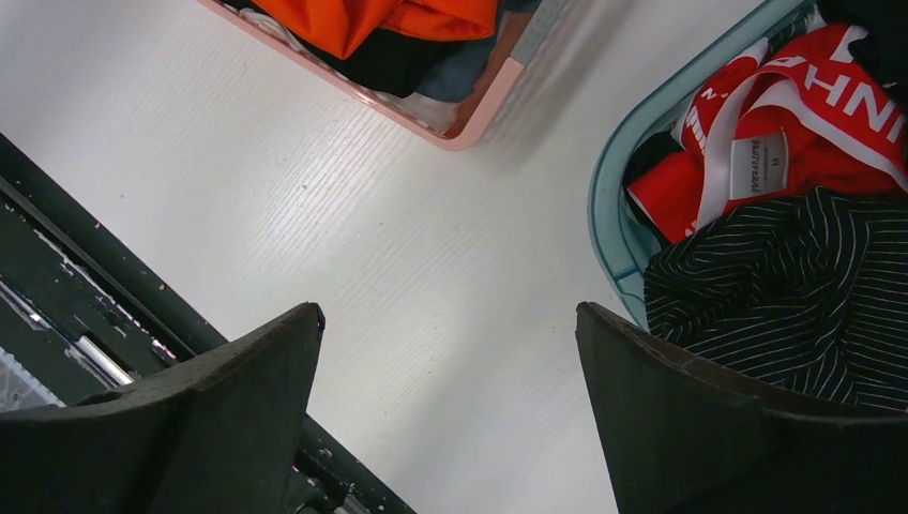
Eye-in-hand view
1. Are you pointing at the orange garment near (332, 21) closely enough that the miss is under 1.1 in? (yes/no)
No.
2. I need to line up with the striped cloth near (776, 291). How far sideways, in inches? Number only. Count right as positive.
7.0
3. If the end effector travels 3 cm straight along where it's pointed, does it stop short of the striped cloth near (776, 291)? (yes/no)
Yes.
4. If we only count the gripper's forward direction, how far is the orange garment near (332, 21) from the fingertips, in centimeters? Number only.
18.9
